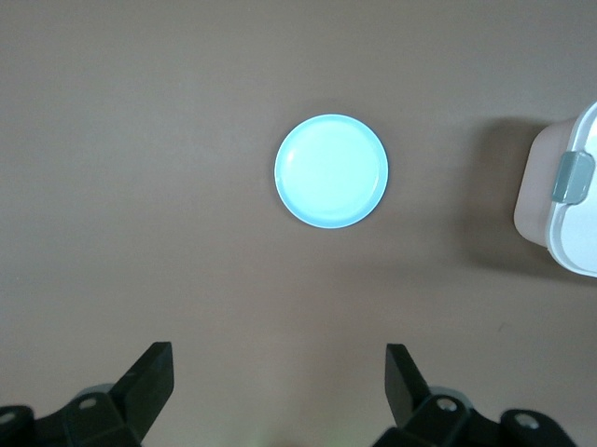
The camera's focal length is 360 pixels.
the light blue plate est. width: 18.5 cm.
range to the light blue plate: 60.5 cm.
